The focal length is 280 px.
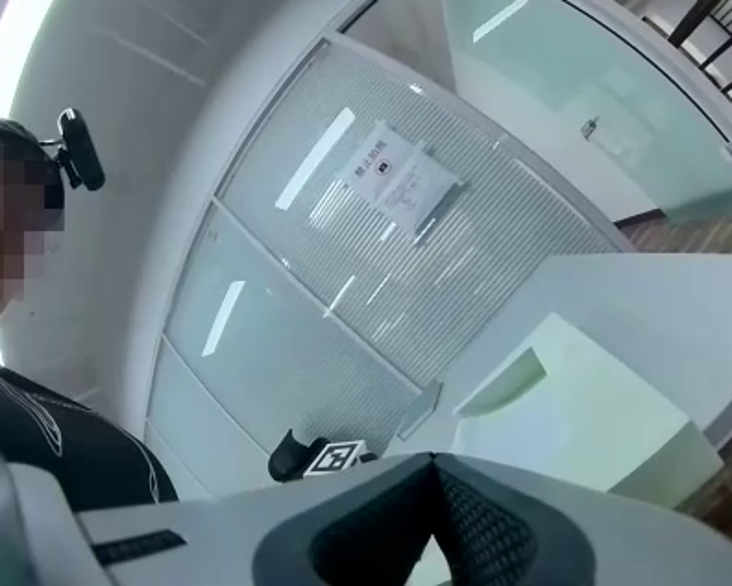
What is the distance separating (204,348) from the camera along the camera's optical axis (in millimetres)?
1939

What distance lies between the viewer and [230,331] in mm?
1803

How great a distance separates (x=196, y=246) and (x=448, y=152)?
1687 mm

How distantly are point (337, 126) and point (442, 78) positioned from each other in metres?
2.284

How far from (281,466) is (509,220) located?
68.60 inches

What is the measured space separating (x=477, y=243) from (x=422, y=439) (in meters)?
0.838

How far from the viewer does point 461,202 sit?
116.4 centimetres

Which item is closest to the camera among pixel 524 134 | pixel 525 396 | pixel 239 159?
pixel 525 396

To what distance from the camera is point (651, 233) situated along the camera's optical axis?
5.340 ft

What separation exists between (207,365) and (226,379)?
20.1 cm

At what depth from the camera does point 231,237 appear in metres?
1.721

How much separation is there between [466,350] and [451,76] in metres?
3.175

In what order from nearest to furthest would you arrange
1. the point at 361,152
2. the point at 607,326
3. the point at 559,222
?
the point at 607,326
the point at 559,222
the point at 361,152

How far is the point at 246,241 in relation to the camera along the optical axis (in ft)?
5.484

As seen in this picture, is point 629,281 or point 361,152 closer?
point 629,281

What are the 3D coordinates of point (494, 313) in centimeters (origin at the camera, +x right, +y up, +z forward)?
(56.2, -8.4, 113.7)

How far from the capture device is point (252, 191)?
64.12 inches

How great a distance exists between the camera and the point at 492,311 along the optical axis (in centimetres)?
114.0

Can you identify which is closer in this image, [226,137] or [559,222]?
[559,222]

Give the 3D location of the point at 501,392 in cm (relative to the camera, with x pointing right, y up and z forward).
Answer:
(21.5, -16.2, 39.4)

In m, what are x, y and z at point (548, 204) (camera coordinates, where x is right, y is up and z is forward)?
(0.755, 0.405, 1.010)

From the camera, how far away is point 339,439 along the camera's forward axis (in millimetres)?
1554

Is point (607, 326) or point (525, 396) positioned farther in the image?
point (525, 396)
